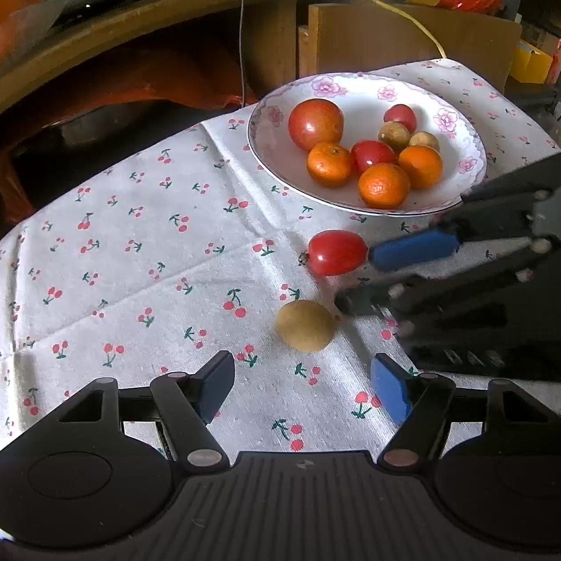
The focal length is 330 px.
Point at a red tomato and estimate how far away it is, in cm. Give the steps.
Position in the image: (336, 252)
Endpoints: (337, 230), (337, 275)
Span in the image = 275 − 230 = 45 px
Physical span ≈ 2.7 cm
Distance from the camera = focal length × physical span ÷ span in the image = 330 × 2.7 ÷ 45 = 19.8 cm
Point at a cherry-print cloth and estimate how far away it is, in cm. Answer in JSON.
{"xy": [170, 260], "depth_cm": 21.2}
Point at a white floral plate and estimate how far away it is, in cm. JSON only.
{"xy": [363, 97], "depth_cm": 27.8}
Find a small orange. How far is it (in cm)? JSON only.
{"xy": [383, 186], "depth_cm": 19.2}
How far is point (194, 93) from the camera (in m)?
0.330
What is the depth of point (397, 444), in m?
0.063
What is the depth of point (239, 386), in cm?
17.1
